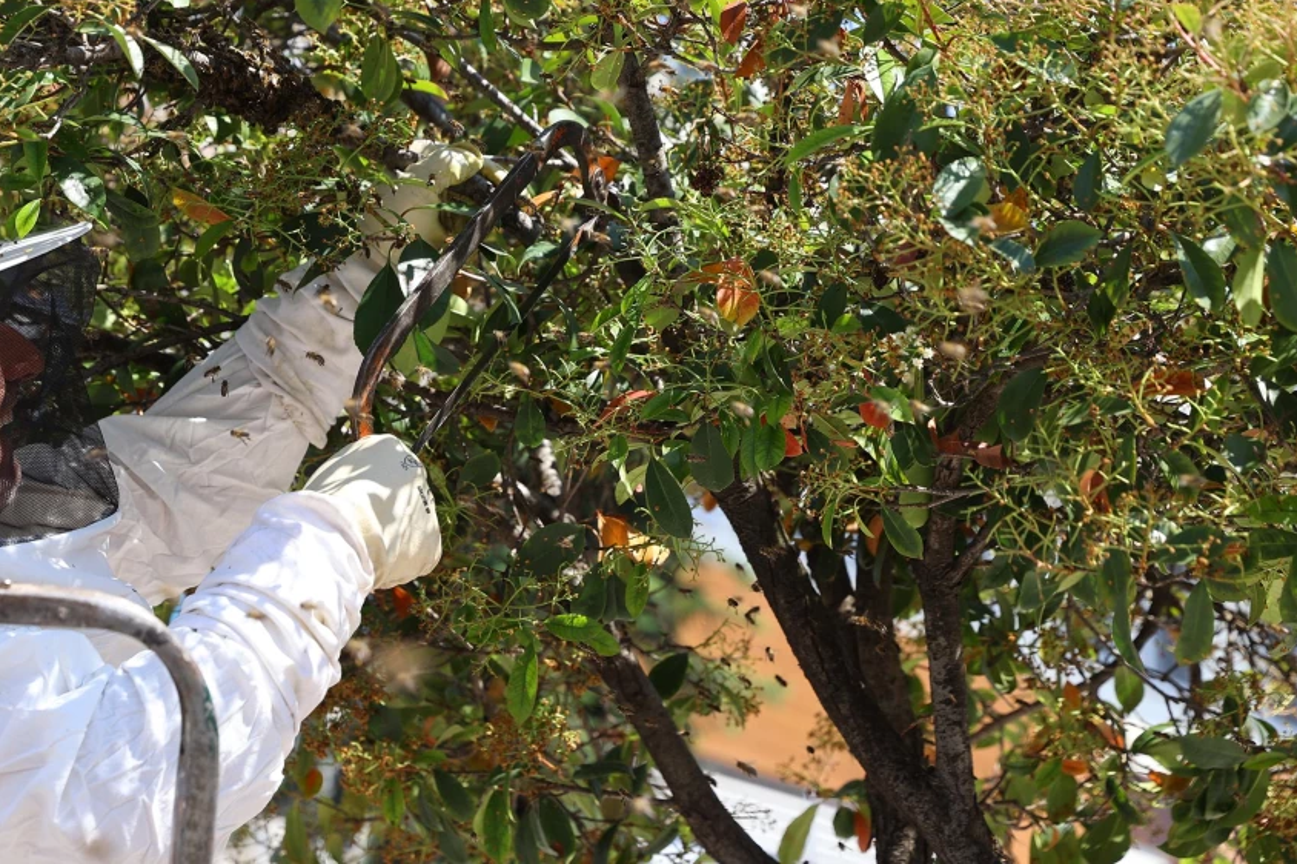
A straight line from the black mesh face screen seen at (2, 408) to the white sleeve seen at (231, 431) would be 22 cm long.
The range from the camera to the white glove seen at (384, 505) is 184 cm.
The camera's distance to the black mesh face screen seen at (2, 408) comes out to 188 cm.
